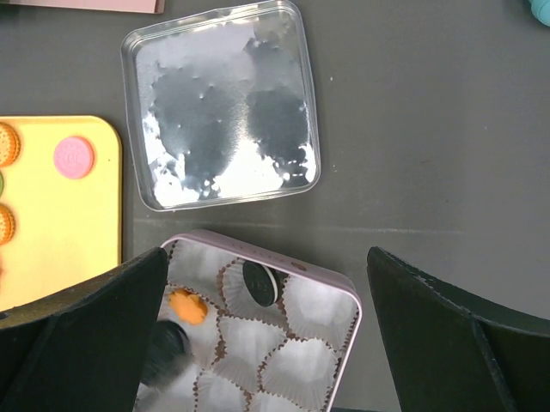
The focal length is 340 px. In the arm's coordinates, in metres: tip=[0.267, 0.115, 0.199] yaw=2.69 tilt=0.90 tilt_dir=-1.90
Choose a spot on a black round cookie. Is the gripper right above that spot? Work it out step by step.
Black round cookie: at (262, 282)
Where the gripper would land: (296, 232)
Offset right in the image ≈ -0.028 m
Offset up in the image ≈ -0.043 m
Image right, in the arm's axes = (cos(yaw), sin(yaw)) = (cos(2.69), sin(2.69)) = (-0.900, 0.436)
Image up, in the arm's axes = (-sin(yaw), cos(yaw)) = (-0.436, -0.900)
Move = offset right * image right + offset up * image up = -0.028 * (-0.900, 0.436) + (-0.043) * (-0.436, -0.900) = (0.044, 0.026) m
Target = tip + move = (0.267, 0.115) + (0.044, 0.026) = (0.311, 0.141) m
Distance to move = sqrt(0.044^2 + 0.026^2) = 0.051 m
Lined up (within 0.02 m)? 0.051 >= 0.02, so no
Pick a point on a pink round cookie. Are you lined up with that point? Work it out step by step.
Pink round cookie: at (73, 154)
Where the gripper would land: (296, 232)
Offset right in the image ≈ -0.236 m
Offset up in the image ≈ 0.080 m
Image right, in the arm's axes = (cos(yaw), sin(yaw)) = (cos(2.69), sin(2.69)) = (-0.900, 0.436)
Image up, in the arm's axes = (-sin(yaw), cos(yaw)) = (-0.436, -0.900)
Move = offset right * image right + offset up * image up = -0.236 * (-0.900, 0.436) + 0.080 * (-0.436, -0.900) = (0.178, -0.175) m
Target = tip + move = (0.267, 0.115) + (0.178, -0.175) = (0.445, -0.060) m
Distance to move = sqrt(0.178^2 + (-0.175)^2) = 0.250 m
Lined up (within 0.02 m)? 0.250 >= 0.02, so no
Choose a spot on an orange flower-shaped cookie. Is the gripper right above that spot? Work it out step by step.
Orange flower-shaped cookie: at (186, 304)
Where the gripper would land: (296, 232)
Offset right in the image ≈ -0.103 m
Offset up in the image ≈ -0.069 m
Image right, in the arm's axes = (cos(yaw), sin(yaw)) = (cos(2.69), sin(2.69)) = (-0.900, 0.436)
Image up, in the arm's axes = (-sin(yaw), cos(yaw)) = (-0.436, -0.900)
Move = offset right * image right + offset up * image up = -0.103 * (-0.900, 0.436) + (-0.069) * (-0.436, -0.900) = (0.123, 0.017) m
Target = tip + move = (0.267, 0.115) + (0.123, 0.017) = (0.390, 0.132) m
Distance to move = sqrt(0.123^2 + 0.017^2) = 0.124 m
Lined up (within 0.02 m)? 0.124 >= 0.02, so no
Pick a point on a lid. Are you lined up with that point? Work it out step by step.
Lid: at (222, 119)
Where the gripper would land: (296, 232)
Offset right in the image ≈ -0.075 m
Offset up in the image ≈ 0.113 m
Image right, in the arm's axes = (cos(yaw), sin(yaw)) = (cos(2.69), sin(2.69)) = (-0.900, 0.436)
Image up, in the arm's axes = (-sin(yaw), cos(yaw)) = (-0.436, -0.900)
Move = offset right * image right + offset up * image up = -0.075 * (-0.900, 0.436) + 0.113 * (-0.436, -0.900) = (0.018, -0.134) m
Target = tip + move = (0.267, 0.115) + (0.018, -0.134) = (0.285, -0.019) m
Distance to move = sqrt(0.018^2 + (-0.134)^2) = 0.135 m
Lined up (within 0.02 m)? 0.135 >= 0.02, so no
